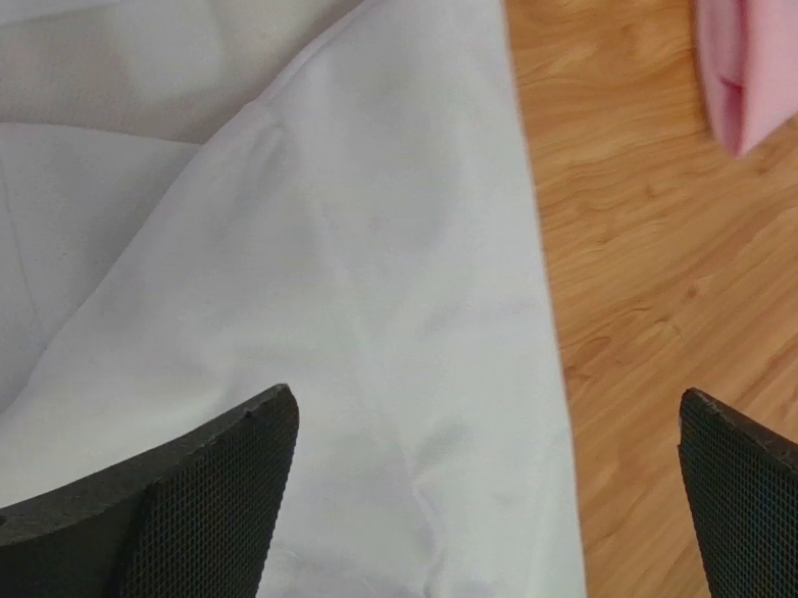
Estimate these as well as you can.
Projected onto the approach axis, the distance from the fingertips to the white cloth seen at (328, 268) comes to 6.9 cm.
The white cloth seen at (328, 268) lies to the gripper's left.
